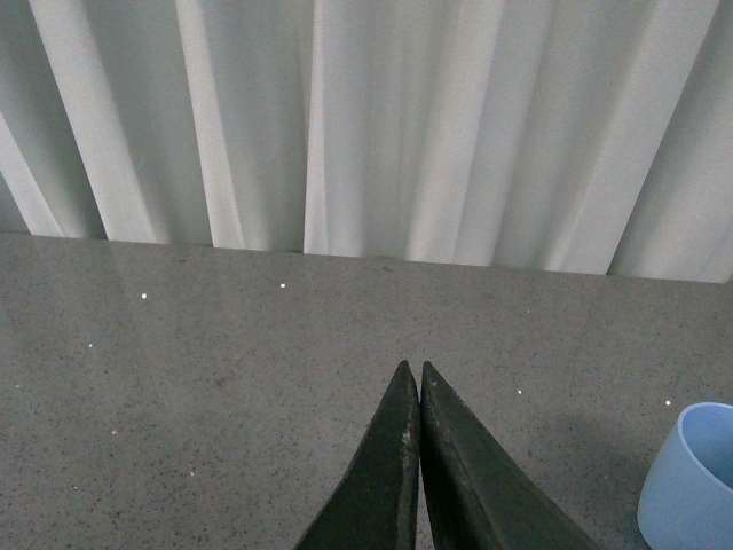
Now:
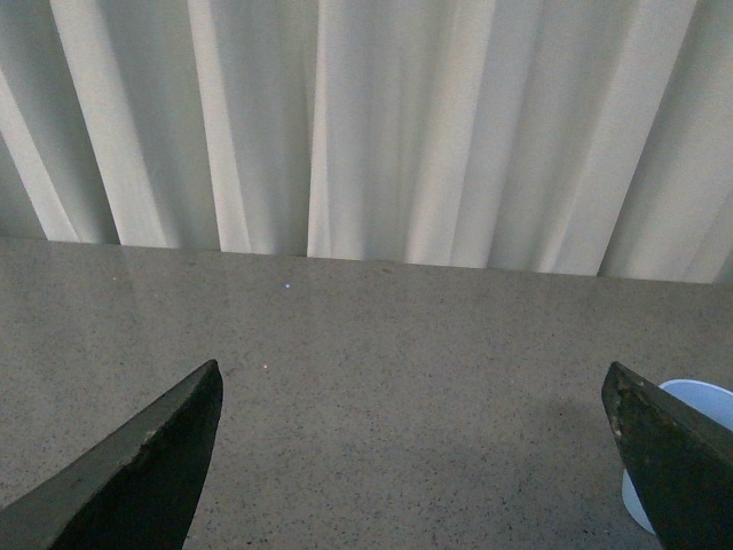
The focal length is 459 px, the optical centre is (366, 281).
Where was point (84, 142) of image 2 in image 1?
[66, 132]
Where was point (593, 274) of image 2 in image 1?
[603, 273]
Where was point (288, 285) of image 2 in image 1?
[283, 285]
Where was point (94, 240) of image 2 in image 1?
[80, 234]
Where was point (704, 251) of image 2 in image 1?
[720, 250]
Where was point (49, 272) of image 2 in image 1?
[32, 269]
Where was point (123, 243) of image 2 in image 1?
[110, 238]
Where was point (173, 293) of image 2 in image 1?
[162, 294]
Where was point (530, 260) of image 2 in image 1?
[537, 258]
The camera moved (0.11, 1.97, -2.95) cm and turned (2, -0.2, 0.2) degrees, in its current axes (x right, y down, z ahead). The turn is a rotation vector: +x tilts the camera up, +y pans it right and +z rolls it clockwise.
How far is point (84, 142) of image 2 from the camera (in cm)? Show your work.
In image 1: (66, 132)
Lens distortion: small
With the camera's turn undone = (66, 132) rotated by (-2, 0.2, -0.2) degrees = (71, 151)
Parallax in x = 71 - 84 = -13 px
Pixels from centre = 71 - 366 = -295 px
Depth = (focal length * move right - pixels from centre * move ahead) / parallax = (459 * 0.11 - (-295) * (-2.95)) / (-13) = (50.49 - 870.25) / (-13) = -819.76 / (-13) = 63.1 cm
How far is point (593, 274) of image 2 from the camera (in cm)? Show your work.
In image 1: (603, 273)
Lens distortion: small
With the camera's turn undone = (603, 273) rotated by (-2, 0.2, -0.2) degrees = (605, 288)
Parallax in y = 288 - 274 = 14 px
Pixels from centre = 288 - 281 = 7 px
Depth = (focal length * move down - pixels from centre * move ahead) / parallax = (459 * 1.97 - 7 * (-2.95)) / 14 = (904.23 - (-20.65)) / 14 = 924.88 / 14 = 66.1 cm
